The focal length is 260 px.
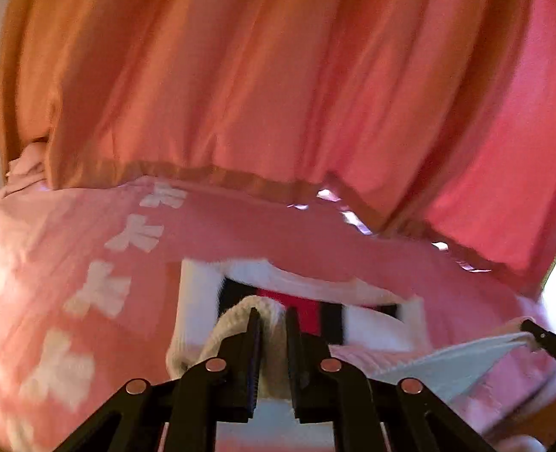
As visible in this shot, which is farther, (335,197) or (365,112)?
(335,197)

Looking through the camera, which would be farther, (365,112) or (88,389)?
(365,112)

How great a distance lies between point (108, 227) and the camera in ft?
1.384

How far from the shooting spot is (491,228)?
25.61 inches

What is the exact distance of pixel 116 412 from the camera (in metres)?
0.048

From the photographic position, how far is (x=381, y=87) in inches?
18.64

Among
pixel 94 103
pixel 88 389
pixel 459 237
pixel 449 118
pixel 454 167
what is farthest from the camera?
pixel 459 237

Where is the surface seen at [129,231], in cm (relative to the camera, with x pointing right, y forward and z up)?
(-27.5, 43.6, -0.5)

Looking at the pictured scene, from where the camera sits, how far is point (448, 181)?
2.046 feet

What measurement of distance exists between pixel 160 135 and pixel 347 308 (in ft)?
1.588

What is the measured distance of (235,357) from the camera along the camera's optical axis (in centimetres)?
8.2

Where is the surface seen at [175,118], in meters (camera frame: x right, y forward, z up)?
(-0.198, 0.458, 0.214)

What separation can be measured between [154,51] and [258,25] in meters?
0.191

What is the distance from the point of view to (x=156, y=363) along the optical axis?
10.60 inches

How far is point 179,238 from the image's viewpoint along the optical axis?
465mm

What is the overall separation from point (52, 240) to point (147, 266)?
0.203 m

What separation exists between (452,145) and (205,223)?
606 mm

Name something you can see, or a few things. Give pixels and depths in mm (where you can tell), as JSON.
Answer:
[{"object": "white hem", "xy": [457, 362]}, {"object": "small white knitted sweater", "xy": [380, 293], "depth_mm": 487}, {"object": "pink blanket", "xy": [61, 276], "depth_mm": 301}]
